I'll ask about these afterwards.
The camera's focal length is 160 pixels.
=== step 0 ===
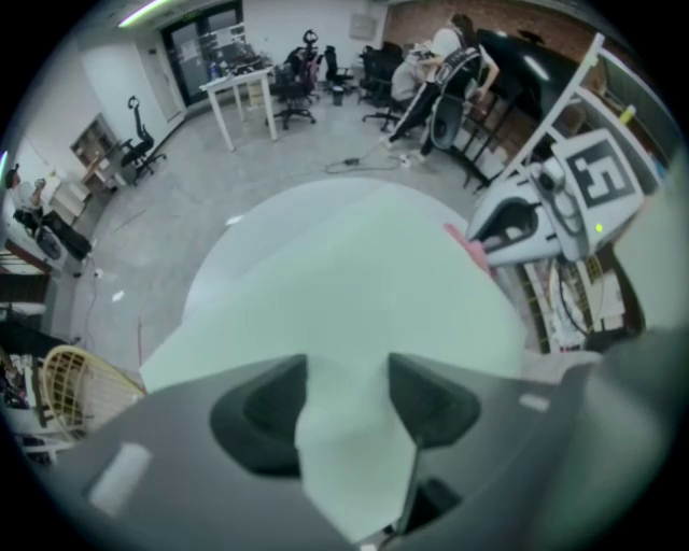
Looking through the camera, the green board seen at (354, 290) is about 13.4 cm away.
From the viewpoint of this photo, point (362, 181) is 25.9 cm away.
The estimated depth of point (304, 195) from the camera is 22.8 cm.
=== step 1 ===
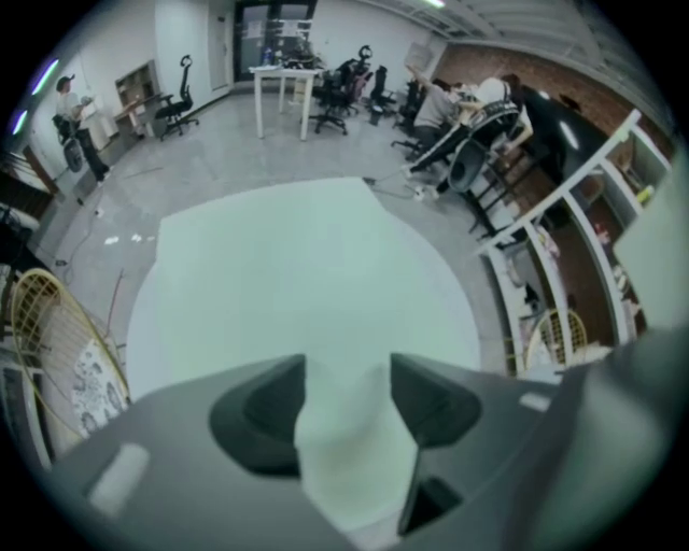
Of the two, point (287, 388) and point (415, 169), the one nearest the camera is point (287, 388).
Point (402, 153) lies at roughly 192.2 cm from the camera.
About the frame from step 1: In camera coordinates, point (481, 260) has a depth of 139.9 cm.
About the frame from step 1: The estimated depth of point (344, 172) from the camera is 135.4 cm.
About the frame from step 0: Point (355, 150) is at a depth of 140.0 cm.
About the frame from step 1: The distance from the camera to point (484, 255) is 146.6 cm.
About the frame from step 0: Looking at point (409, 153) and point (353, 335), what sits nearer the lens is point (353, 335).
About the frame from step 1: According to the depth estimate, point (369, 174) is 144.4 cm from the camera.
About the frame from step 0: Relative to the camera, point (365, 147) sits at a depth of 144.7 cm.
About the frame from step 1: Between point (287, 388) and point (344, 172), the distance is 163.7 cm.
